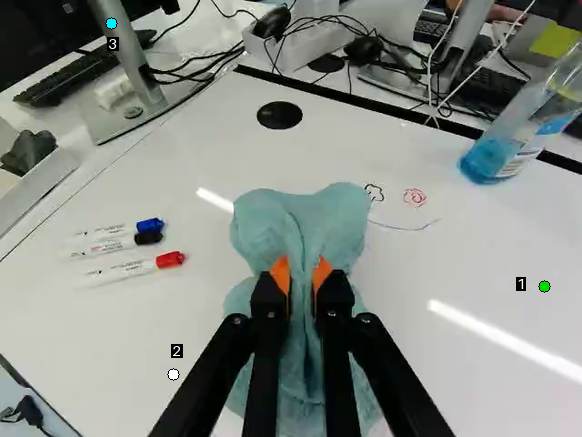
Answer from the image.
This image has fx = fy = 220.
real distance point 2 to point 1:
443 mm
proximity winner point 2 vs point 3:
point 2
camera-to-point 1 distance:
261 mm
